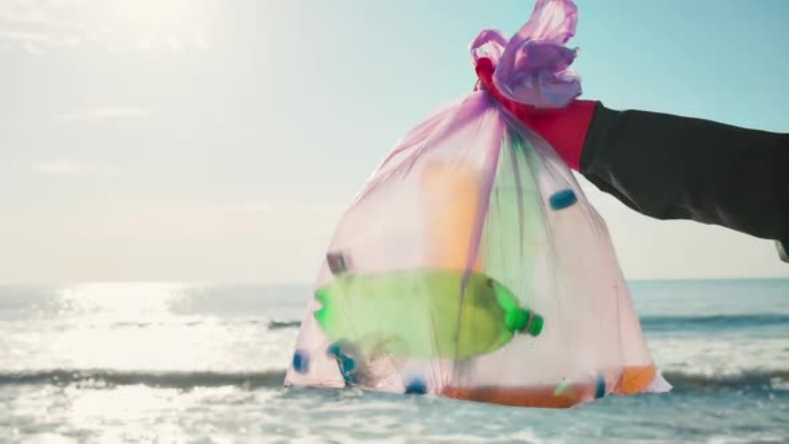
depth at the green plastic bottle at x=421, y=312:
6 ft
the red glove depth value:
6 ft
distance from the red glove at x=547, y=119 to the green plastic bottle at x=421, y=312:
1 ft
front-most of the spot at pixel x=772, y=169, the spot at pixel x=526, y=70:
The spot at pixel x=772, y=169
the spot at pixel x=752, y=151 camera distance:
5 ft
